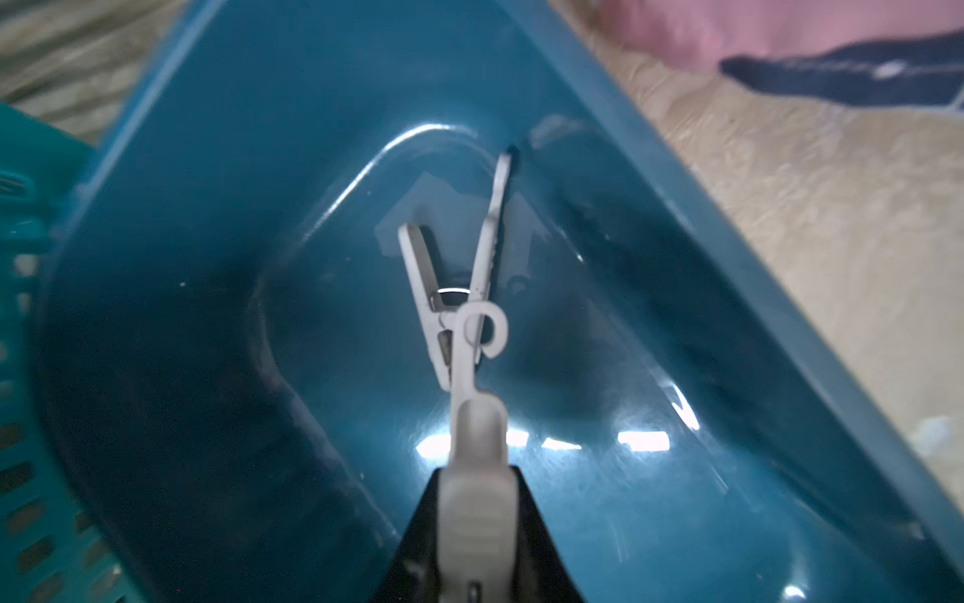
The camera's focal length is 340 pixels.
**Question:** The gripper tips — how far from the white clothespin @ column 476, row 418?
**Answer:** 2.6 centimeters.

